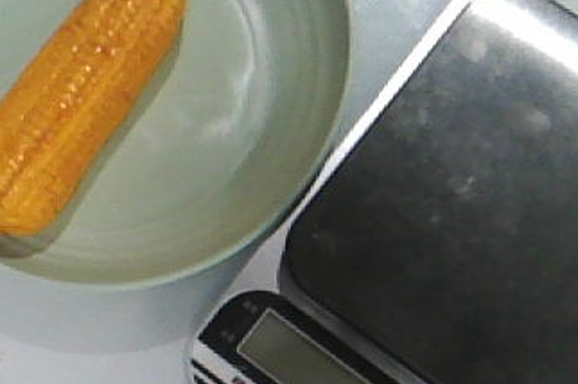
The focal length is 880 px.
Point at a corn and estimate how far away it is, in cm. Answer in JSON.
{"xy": [35, 144], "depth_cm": 33.4}
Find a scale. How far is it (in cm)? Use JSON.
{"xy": [490, 282], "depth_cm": 31.6}
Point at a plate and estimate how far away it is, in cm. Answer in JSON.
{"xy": [230, 130], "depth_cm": 36.6}
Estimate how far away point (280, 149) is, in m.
0.354
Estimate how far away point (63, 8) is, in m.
0.381
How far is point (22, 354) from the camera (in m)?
0.372
